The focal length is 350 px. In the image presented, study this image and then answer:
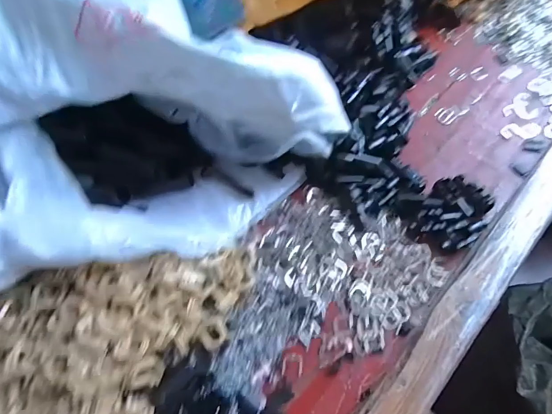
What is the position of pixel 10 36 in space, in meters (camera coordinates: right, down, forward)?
(-0.219, -0.144, 0.321)

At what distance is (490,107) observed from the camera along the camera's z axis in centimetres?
46.0

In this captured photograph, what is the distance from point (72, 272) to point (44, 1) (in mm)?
227

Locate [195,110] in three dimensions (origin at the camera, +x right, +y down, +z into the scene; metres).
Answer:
(-0.083, -0.103, 0.383)

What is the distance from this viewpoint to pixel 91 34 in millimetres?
309

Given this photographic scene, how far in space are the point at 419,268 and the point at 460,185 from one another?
0.380 ft

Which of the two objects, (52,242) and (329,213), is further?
(329,213)

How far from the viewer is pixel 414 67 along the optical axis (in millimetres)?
478

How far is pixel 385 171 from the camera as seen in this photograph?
410 millimetres

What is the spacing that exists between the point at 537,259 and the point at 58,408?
3.865 ft

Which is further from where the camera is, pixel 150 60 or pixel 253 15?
pixel 253 15

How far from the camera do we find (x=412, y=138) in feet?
1.485

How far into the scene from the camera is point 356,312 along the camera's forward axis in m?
0.362

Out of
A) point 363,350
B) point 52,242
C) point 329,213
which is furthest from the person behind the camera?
point 329,213

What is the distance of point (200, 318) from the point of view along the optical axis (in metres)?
0.360

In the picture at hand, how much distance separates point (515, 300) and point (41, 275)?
661mm

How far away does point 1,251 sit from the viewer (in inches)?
12.44

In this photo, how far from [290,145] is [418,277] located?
0.200m

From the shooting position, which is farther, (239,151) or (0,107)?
(239,151)

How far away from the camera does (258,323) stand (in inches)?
14.34

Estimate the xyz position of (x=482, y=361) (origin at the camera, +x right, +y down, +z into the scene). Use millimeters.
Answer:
(326, 242, 526)

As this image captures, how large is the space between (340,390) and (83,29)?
1.273 feet

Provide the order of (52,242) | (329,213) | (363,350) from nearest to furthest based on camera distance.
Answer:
(52,242)
(363,350)
(329,213)
